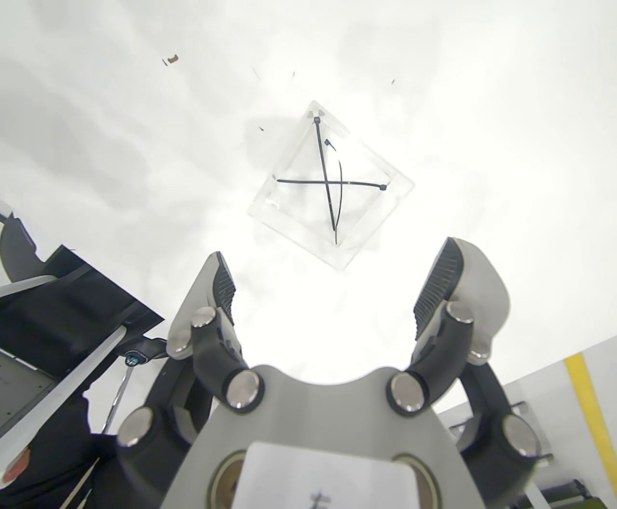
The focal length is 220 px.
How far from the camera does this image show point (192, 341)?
0.251 ft

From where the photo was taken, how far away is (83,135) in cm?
18.0

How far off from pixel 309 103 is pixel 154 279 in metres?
0.243

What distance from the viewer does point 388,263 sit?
22.9 centimetres

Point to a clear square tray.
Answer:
[394, 202]

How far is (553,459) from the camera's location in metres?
1.572

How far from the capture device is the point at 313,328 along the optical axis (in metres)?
0.265

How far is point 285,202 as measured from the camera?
0.203 m

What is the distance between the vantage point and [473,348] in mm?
68

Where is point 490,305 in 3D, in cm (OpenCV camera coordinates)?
(5.7, 2.3, 7.4)

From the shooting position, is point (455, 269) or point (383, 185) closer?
point (455, 269)

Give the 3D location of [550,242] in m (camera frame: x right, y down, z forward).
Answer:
(0.227, 0.004, 0.218)

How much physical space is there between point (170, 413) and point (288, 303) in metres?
0.186

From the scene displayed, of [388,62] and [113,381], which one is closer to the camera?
[388,62]

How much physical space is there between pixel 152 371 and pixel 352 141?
195.7 cm

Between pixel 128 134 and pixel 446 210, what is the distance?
288 millimetres

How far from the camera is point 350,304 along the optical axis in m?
0.250

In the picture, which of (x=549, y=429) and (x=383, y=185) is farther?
(x=549, y=429)
